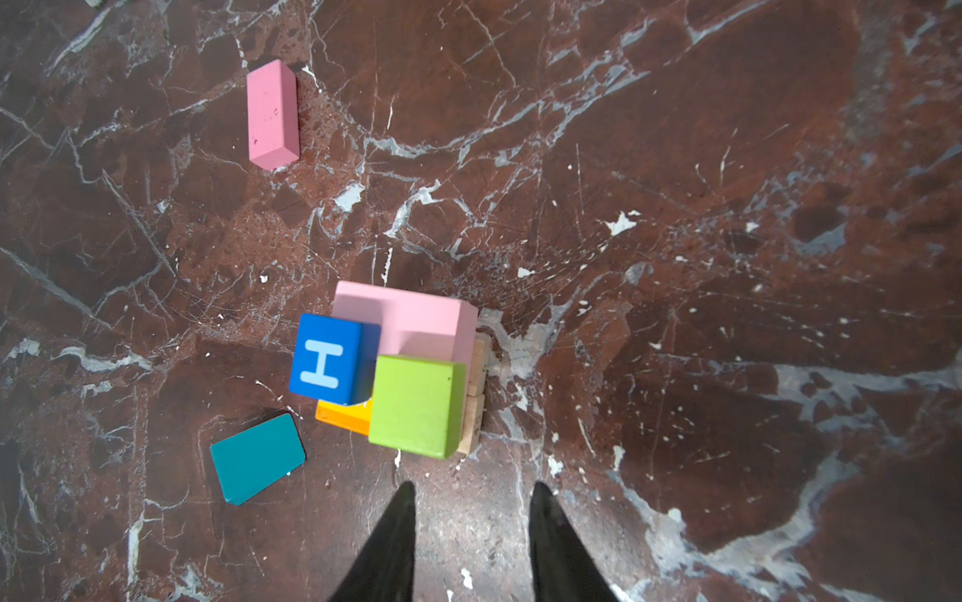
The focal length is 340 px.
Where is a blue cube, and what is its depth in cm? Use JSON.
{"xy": [335, 354], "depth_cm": 13.1}
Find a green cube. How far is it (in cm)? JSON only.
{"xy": [419, 387], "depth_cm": 11.9}
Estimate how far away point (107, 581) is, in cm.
23.7
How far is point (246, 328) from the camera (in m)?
0.225
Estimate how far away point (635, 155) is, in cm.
16.4
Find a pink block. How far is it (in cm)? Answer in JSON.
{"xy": [272, 136], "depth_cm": 21.8}
